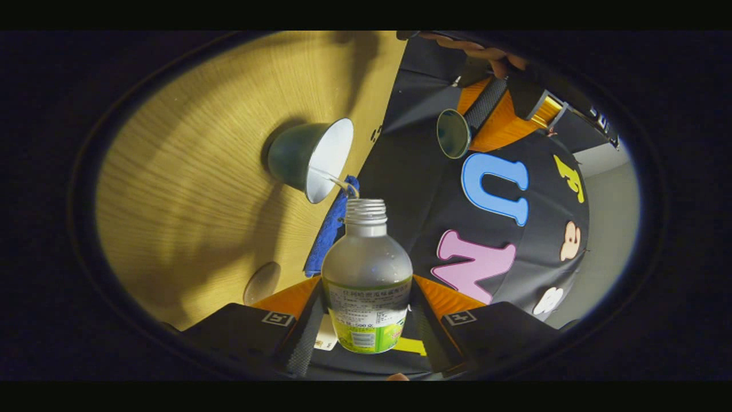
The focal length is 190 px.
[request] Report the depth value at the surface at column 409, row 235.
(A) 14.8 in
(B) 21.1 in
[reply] B
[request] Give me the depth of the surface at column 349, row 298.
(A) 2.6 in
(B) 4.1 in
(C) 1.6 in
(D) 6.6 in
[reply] B
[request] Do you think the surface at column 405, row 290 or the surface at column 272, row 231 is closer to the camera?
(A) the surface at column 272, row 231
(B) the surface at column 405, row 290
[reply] B
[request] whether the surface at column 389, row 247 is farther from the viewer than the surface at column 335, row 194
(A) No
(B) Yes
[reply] A
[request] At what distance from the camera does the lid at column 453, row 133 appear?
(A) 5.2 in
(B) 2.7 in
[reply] A
